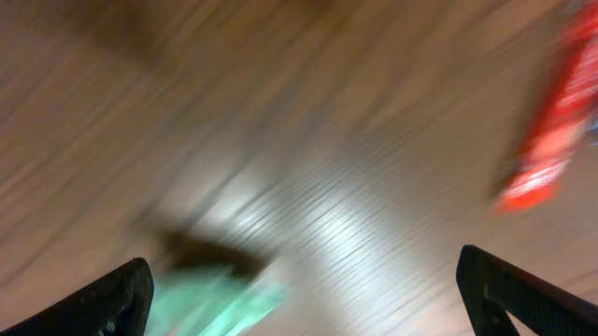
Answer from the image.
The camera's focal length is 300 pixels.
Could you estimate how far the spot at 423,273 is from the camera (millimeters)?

Roughly 224 mm.

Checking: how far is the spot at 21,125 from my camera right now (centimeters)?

Roughly 14.2 cm.

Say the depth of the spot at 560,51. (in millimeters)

Roughly 172 mm.

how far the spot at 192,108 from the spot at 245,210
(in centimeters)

Roughly 6.6 cm.

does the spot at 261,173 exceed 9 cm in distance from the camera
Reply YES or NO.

YES.

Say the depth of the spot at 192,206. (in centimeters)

Roughly 17.4 cm.

